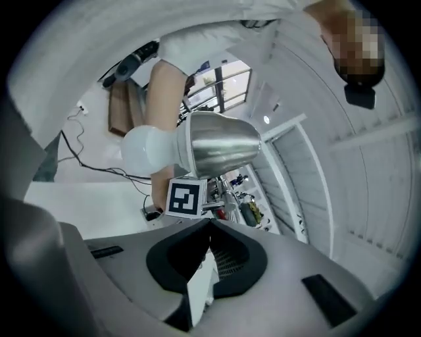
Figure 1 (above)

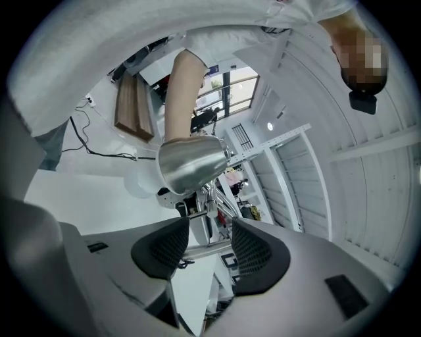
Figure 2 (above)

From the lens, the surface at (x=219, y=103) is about 15 ft away.
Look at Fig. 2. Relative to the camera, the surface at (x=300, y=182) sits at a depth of 3 ft.
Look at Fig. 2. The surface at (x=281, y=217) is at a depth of 3 ft.
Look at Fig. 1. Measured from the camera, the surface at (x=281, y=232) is 4 ft away.
